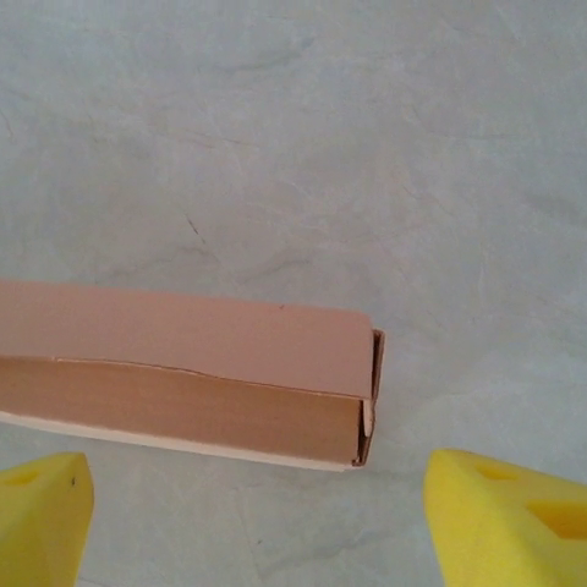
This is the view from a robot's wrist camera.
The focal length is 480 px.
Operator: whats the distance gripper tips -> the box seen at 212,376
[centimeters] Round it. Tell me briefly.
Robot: The gap between the jaw tips and the box seen at 212,376 is about 4 cm.
